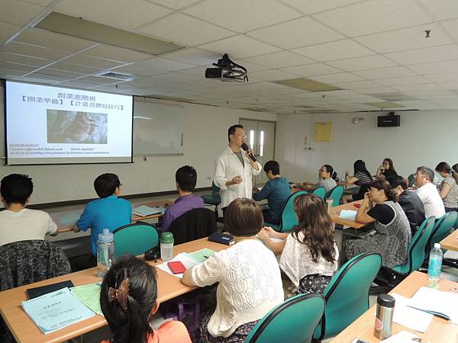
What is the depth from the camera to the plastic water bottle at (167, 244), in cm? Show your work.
Edges: (166, 231), (166, 261)
Actual size across the view: about 19.4 cm
Size in pixels = 261 - 231 = 30 px
Focal length: about 310 px
Distance = focal length * actual size / size in pixels = 310 * 19.4 / 30 = 200.5 cm
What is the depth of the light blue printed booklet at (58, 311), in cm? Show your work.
Edges: (21, 303), (95, 314)
Actual size across the view: about 34.3 cm
Size in pixels = sqrt((95 - 21)^2 + (314 - 303)^2) = 75 px
Distance = focal length * actual size / size in pixels = 310 * 34.3 / 75 = 141.8 cm
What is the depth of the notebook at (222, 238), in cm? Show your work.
Edges: (208, 236), (234, 241)
Actual size across the view: about 20.4 cm
Size in pixels = sqrt((234 - 208)^2 + (241 - 236)^2) = 26 px
Distance = focal length * actual size / size in pixels = 310 * 20.4 / 26 = 243.2 cm
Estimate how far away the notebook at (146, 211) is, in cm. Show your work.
Edges: (132, 209), (163, 212)
Actual size across the view: about 36.1 cm
Size in pixels = sqrt((163 - 132)^2 + (212 - 209)^2) = 31 px
Distance = focal length * actual size / size in pixels = 310 * 36.1 / 31 = 361.0 cm
